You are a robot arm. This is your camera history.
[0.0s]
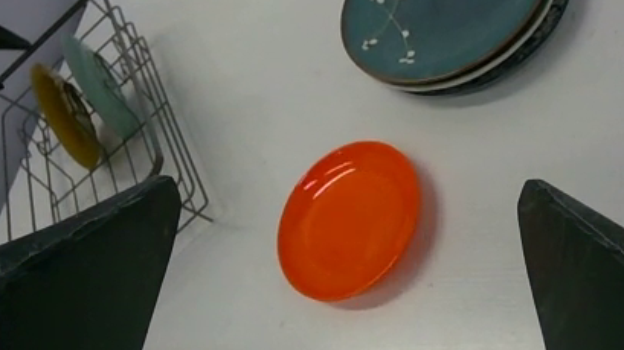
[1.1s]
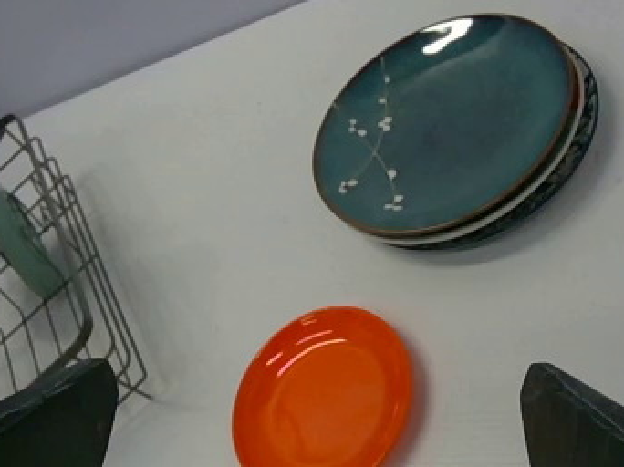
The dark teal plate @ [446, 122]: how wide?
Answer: About 21.6cm, judging by the image.
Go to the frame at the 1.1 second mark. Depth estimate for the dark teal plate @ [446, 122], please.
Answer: 58.2cm or so.
